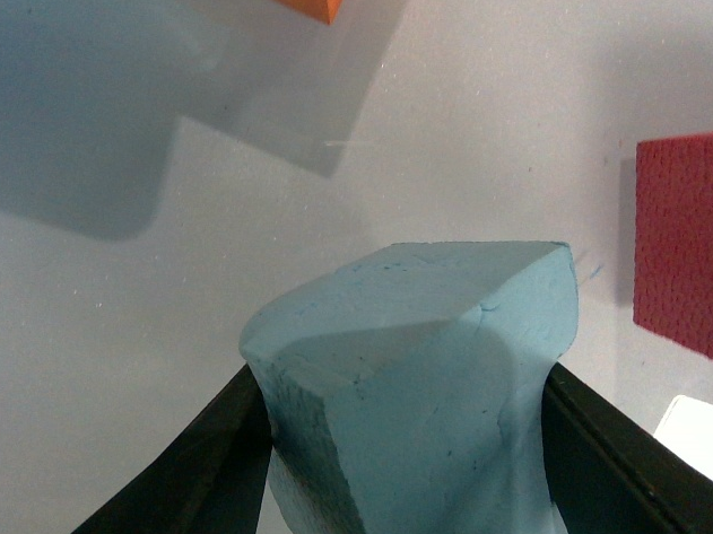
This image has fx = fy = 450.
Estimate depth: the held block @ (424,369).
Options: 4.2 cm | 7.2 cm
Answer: 7.2 cm
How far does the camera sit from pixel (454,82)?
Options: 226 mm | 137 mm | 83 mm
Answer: 137 mm
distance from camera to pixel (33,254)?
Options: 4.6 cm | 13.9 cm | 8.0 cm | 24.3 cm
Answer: 13.9 cm
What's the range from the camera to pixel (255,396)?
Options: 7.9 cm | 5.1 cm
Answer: 7.9 cm
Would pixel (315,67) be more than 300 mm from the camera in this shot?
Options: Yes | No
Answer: No
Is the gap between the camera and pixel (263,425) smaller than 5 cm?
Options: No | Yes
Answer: No
